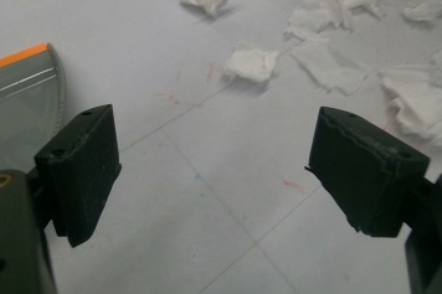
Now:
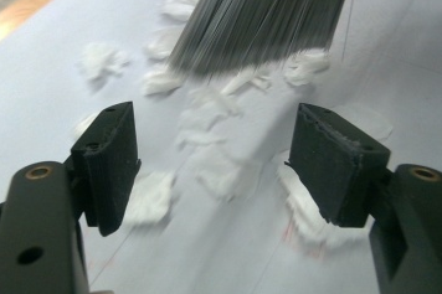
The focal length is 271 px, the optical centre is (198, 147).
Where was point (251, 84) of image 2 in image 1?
[366, 10]
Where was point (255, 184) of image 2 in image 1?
[358, 84]
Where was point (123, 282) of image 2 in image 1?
[210, 124]
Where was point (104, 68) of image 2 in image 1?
out of view
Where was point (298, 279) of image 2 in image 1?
hidden
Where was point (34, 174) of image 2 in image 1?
on the gripper
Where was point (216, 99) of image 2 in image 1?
[331, 9]
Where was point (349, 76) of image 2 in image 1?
out of view
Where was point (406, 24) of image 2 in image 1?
out of view
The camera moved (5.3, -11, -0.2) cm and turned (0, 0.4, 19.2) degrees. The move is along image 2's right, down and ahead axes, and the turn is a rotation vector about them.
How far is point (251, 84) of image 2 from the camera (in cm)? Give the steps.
Match in image 1: (366, 10)
Lens distortion: small
With the camera's turn undone = (366, 10) rotated by (0, -0.4, -19.2) degrees = (309, -37)
Shift in y = -37 − 84 = -121 px
Pixels from centre = -37 − 147 = -184 px
Depth = (focal length × move down − pixels from centre × move ahead) ÷ shift = (271 × (-11) − (-184) × (-0.2)) ÷ (-121) = (-2981 − 36.8) ÷ (-121) = -3017.8 ÷ (-121) = 24.9 cm
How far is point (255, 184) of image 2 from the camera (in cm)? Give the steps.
Match in image 1: (358, 84)
Lens distortion: small
With the camera's turn undone = (358, 84) rotated by (0, -0.4, -19.2) degrees = (326, 36)
Shift in y = 36 − 184 = -148 px
Pixels from centre = 36 − 147 = -111 px
Depth = (focal length × move down − pixels from centre × move ahead) ÷ shift = (271 × (-11) − (-111) × (-0.2)) ÷ (-148) = (-2981 − 22.2) ÷ (-148) = -3003.2 ÷ (-148) = 20.3 cm
